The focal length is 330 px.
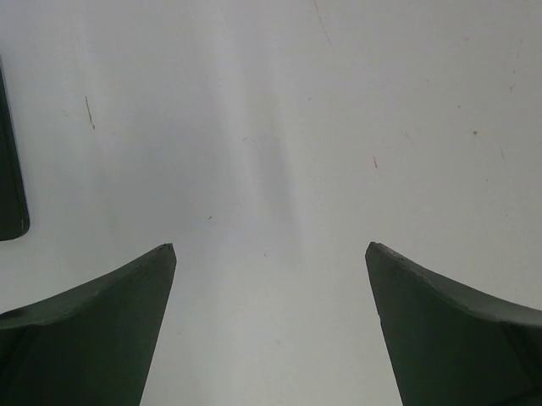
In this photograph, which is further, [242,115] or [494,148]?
[494,148]

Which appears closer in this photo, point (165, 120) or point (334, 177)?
point (165, 120)

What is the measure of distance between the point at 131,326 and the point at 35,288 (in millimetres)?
211

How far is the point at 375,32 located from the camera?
293 mm

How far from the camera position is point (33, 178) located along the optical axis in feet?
0.834

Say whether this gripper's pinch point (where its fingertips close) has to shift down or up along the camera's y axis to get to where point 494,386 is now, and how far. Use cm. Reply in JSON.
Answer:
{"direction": "down", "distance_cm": 1.9}

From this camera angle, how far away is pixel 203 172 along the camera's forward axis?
274 millimetres

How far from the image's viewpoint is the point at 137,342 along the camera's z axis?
108 millimetres

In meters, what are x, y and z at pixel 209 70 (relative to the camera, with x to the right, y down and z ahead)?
(-0.053, -0.112, 0.272)

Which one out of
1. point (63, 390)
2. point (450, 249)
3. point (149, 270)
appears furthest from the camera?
point (450, 249)

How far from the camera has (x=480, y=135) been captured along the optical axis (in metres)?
0.314

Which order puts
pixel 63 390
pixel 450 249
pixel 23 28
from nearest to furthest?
1. pixel 63 390
2. pixel 23 28
3. pixel 450 249

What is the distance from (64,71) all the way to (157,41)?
0.076 m

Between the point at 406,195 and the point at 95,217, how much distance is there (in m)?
0.269

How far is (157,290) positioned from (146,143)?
0.172 m

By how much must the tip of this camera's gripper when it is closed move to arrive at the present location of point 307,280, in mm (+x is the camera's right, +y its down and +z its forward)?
(32, 48, 142)

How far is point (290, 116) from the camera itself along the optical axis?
0.932 feet

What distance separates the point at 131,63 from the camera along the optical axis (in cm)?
26.2

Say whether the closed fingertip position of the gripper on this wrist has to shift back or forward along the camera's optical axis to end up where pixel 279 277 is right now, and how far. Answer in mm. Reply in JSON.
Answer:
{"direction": "forward", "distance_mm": 138}

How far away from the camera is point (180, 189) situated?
0.272 metres

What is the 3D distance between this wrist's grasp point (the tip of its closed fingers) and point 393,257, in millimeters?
54

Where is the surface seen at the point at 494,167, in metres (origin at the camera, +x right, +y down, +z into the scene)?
(0.214, -0.038, 0.317)

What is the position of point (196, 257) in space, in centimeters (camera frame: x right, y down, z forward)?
(-6.5, 4.3, 27.6)

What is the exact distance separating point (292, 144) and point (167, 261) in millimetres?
176

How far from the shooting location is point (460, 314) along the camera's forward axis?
75mm

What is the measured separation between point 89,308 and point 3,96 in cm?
25.2

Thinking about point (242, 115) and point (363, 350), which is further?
point (363, 350)
